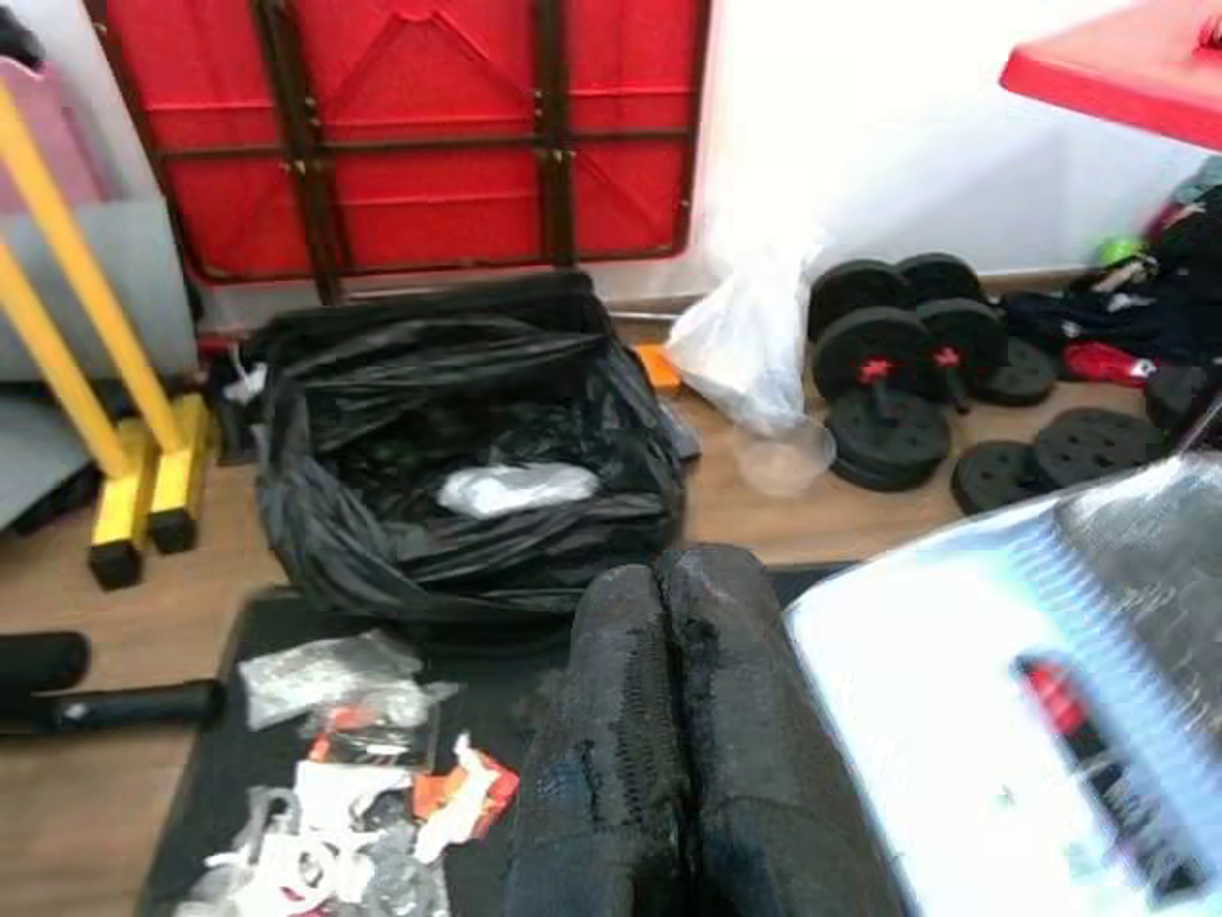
I'm about to grab the open black rubbish bag. How wide is it? Answer in centimeters. Roughly is fine. -> 50 cm.
